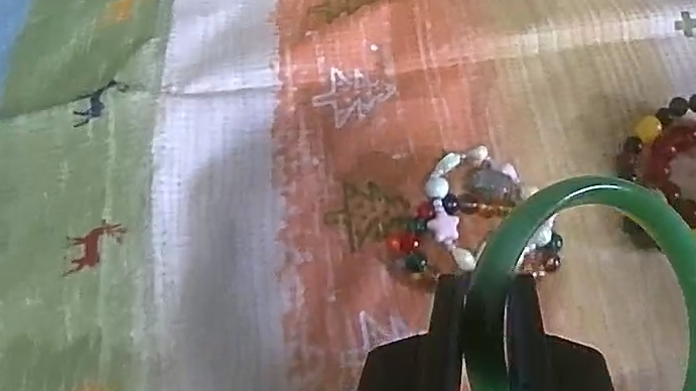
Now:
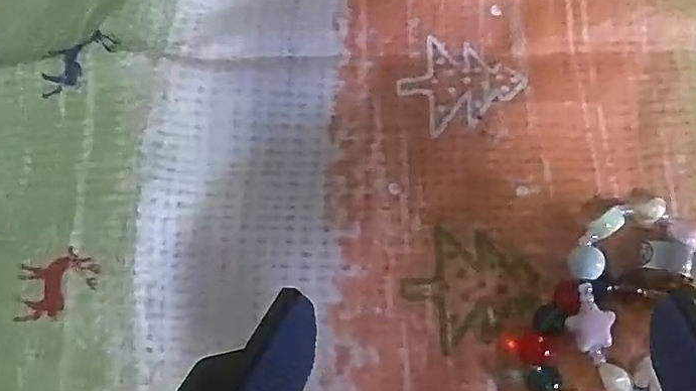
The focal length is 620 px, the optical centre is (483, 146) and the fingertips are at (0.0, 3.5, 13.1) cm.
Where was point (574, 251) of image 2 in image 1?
[428, 181]
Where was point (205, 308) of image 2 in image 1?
[200, 243]
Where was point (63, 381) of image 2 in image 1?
[101, 308]
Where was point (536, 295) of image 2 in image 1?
[408, 215]
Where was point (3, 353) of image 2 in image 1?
[53, 300]
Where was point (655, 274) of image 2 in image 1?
[485, 194]
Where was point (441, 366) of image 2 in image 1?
[351, 259]
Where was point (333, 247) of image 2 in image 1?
[279, 198]
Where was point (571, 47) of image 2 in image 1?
[424, 65]
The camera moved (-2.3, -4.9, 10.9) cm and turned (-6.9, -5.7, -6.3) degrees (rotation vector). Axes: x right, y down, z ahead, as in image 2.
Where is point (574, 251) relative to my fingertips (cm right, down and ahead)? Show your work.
Match in image 1: (428, 181)
Lens distortion: small
With the camera's turn undone = (428, 181) rotated by (6.9, 5.7, 6.3) degrees = (490, 103)
Disparity in y = 103 - 251 = -148 px
Pixels from centre = 103 - 146 = -43 px
Depth = (focal length × move down - pixels from centre × move ahead) / disparity = (620 × (-4.9) - (-43) × 10.9) / (-148) = (-3038 - (-468.7)) / (-148) = -2569.3 / (-148) = 17.4 cm
Right of the camera = (x - centre x) × depth / focal length = (574 - 483) × 17.4 / 620 = 2.6 cm
Down from the camera = (y - centre y) × depth / focal length = (251 - 146) × 17.4 / 620 = 2.9 cm
Offset = (right, down, depth) - fingertips = (2.6, 2.9, 17.4) - (0.0, 3.5, 13.1) = (2.6, -0.6, 4.3) cm
Would the fingertips close on that exact spot? no
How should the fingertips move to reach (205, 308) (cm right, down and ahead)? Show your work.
Match in image 1: (200, 243)
Lens distortion: large, but it mostly cancels out here
With the camera's turn undone = (200, 243) rotated by (6.9, 5.7, 6.3) degrees = (269, 139)
Disparity in y = 139 - 308 = -169 px
Pixels from centre = 139 - 146 = -7 px
Depth = (focal length × move down - pixels from centre × move ahead) / disparity = (620 × (-4.9) - (-7) × 10.9) / (-169) = (-3038 - (-76.3)) / (-169) = -2961.7 / (-169) = 17.5 cm
Right of the camera ≈ -8.6 cm
Down from the camera ≈ 5.1 cm
Offset = (right, down, depth) - fingertips = (-8.6, 5.1, 17.5) - (0.0, 3.5, 13.1) = (-8.6, 1.6, 4.4) cm
Would the fingertips close on that exact spot? no
